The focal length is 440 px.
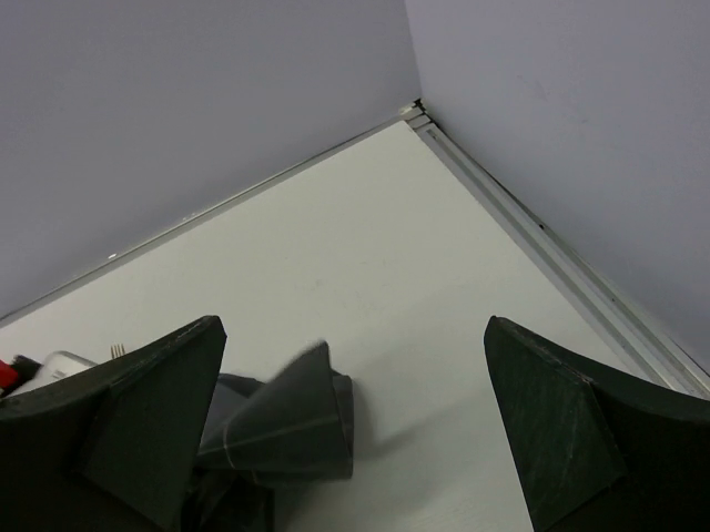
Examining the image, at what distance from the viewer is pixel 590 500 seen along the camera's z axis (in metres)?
0.08

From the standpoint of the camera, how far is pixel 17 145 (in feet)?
1.94

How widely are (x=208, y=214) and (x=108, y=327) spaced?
9.54 inches

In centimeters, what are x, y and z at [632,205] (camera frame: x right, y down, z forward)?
(26.6, -5.6, 40.9)

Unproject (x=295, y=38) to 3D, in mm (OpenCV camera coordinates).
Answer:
(-80, -326, 626)

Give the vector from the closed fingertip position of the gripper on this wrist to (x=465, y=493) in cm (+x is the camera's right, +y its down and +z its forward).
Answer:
(10.4, 18.9, 24.7)

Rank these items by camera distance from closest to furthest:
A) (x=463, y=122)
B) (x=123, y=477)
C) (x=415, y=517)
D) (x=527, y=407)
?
(x=123, y=477) < (x=527, y=407) < (x=415, y=517) < (x=463, y=122)

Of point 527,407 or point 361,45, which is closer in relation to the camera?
point 527,407

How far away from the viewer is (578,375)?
89 mm

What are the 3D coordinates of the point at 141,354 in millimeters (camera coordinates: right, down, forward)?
(-51, 22, 106)

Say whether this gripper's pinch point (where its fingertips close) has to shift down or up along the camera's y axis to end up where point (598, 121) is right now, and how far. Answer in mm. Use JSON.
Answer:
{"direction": "up", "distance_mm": 152}

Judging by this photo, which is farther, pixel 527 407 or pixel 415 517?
pixel 415 517

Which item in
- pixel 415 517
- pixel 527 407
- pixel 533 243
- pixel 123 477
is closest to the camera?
pixel 123 477

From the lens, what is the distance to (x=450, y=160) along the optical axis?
664 millimetres

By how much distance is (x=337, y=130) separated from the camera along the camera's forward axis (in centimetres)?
76.2

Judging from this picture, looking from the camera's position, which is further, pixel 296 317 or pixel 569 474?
pixel 296 317

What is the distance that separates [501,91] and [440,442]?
0.40 m

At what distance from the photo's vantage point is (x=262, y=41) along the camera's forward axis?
612 mm

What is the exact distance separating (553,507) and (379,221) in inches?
21.14

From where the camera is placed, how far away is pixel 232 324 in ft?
1.94

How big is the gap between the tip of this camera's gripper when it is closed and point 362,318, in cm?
39.0

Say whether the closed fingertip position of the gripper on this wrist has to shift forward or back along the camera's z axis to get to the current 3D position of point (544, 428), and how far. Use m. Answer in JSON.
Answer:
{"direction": "back", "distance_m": 0.049}

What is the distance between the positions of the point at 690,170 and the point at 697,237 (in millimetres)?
62

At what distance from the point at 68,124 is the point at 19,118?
0.177 ft

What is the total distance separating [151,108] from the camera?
0.62 metres

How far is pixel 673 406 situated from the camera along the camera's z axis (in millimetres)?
70

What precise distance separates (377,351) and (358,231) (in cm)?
19.1
